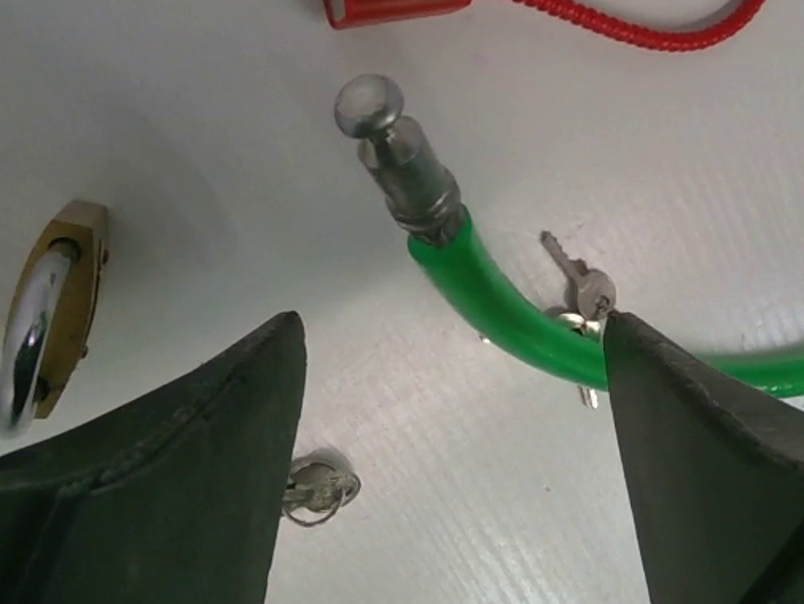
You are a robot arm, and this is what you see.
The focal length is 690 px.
Q: Is the separation between the key at pixel (596, 294) and the tool tip below 30 mm? Write 1 for yes and 0 for no.
A: 0
